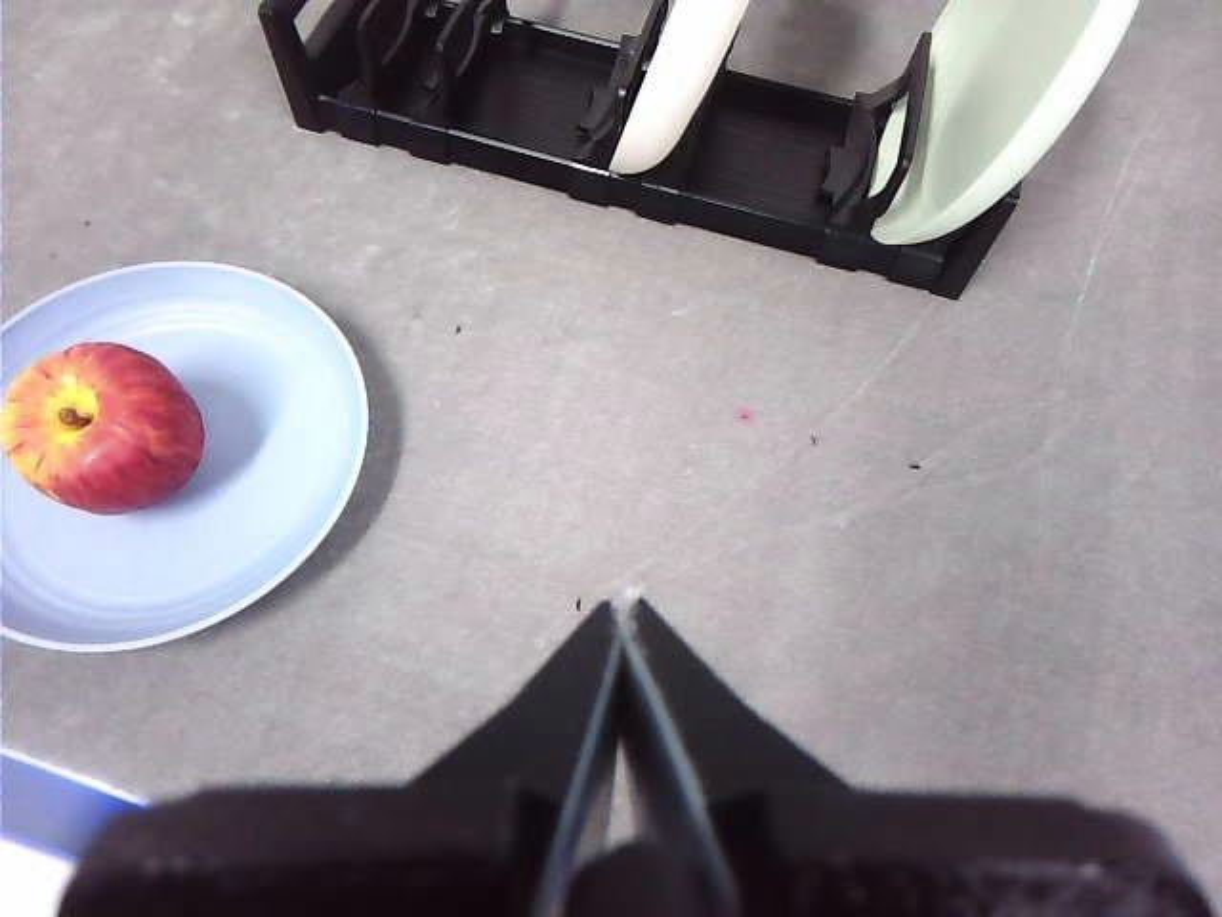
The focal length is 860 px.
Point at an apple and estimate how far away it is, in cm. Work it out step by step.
Location: (100, 425)
Edges: (52, 355), (150, 503)
Apparent span = sqrt((150 - 52)^2 + (503 - 355)^2) = 178 px
Real span ≈ 7.1 cm
Depth = focal length * real span / apparent span = 860 * 7.1 / 178 = 34.3 cm
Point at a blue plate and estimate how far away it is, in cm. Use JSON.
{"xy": [142, 577], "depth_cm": 39.0}
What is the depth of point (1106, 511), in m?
0.443
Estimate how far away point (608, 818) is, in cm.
11.4
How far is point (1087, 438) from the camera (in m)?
0.461
